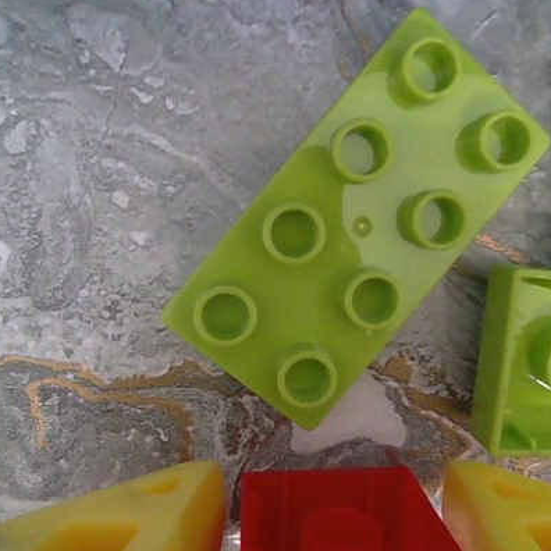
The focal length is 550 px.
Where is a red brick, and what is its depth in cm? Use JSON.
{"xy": [352, 550], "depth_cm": 8.2}
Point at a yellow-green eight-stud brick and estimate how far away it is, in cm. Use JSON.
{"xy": [361, 278], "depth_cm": 8.5}
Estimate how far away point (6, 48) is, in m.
0.09
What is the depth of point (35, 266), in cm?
9.0
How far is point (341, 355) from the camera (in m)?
0.09
